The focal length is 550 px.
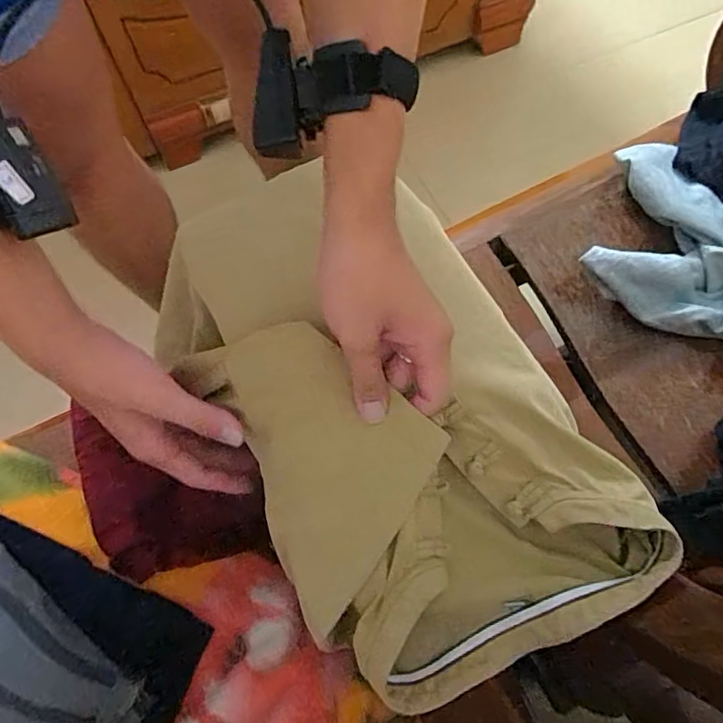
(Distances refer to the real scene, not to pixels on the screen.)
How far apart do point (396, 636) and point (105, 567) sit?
11.89 inches

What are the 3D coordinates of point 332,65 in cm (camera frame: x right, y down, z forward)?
(-1.6, -16.8, 31.5)

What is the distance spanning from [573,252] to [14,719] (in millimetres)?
740

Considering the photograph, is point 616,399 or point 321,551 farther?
point 616,399

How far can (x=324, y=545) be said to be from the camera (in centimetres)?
38.7

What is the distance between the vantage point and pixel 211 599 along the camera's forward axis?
53.7 cm

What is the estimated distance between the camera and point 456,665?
1.218 feet

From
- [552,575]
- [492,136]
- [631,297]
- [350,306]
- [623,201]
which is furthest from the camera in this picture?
[492,136]

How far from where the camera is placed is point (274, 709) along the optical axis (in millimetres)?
438

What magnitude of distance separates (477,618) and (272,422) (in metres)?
0.197

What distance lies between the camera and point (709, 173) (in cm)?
70.6

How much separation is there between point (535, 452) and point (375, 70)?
0.886 ft

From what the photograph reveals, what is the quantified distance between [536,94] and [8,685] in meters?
2.053

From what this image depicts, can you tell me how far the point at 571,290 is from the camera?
715 millimetres

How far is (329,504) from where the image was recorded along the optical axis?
1.286 feet

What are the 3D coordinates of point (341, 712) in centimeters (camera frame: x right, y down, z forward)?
(-1.6, 28.2, 44.7)

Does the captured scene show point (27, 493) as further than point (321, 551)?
Yes

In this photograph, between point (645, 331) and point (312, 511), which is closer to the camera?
point (312, 511)

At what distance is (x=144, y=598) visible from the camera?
0.512 meters

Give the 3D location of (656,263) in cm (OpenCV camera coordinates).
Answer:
(36.2, -12.0, 67.1)

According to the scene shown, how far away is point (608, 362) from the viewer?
69.5 cm

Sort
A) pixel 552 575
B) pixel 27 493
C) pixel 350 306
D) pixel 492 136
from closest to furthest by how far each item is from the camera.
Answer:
pixel 350 306, pixel 552 575, pixel 27 493, pixel 492 136

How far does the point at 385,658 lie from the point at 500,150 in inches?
70.41
